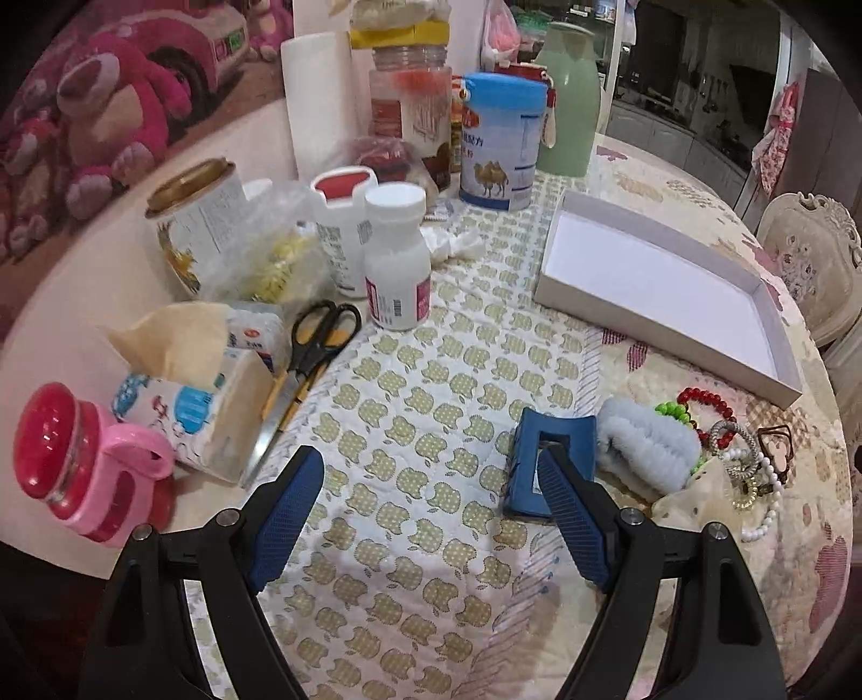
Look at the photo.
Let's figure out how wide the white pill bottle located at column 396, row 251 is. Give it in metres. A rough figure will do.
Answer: 0.05
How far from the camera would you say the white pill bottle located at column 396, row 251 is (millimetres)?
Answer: 212
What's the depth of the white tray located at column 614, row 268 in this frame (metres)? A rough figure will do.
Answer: 0.32
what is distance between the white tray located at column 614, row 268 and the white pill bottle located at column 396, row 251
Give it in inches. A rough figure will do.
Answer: 10
